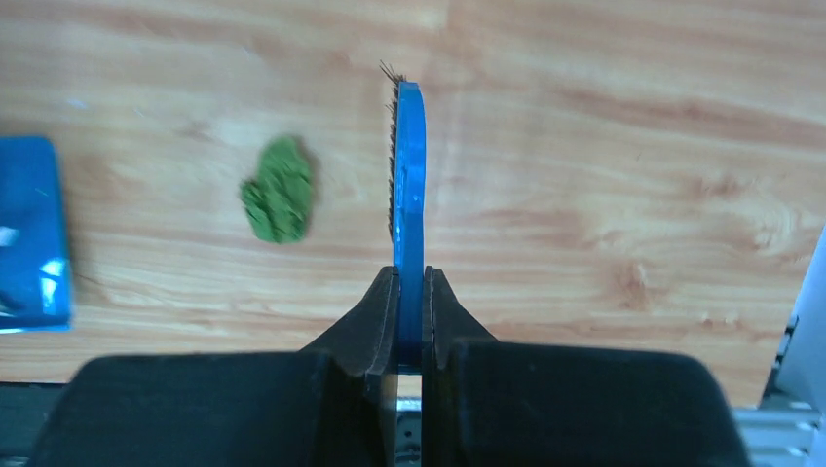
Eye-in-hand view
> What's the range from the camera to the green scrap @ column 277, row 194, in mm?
285
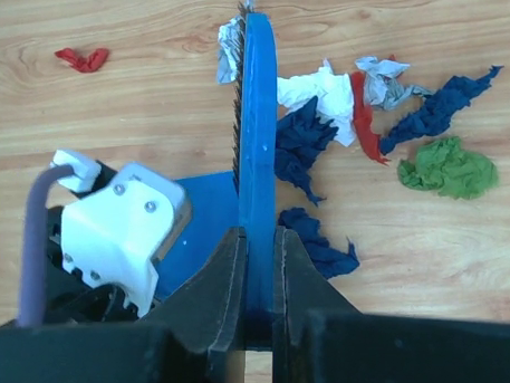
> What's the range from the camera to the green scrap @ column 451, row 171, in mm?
360
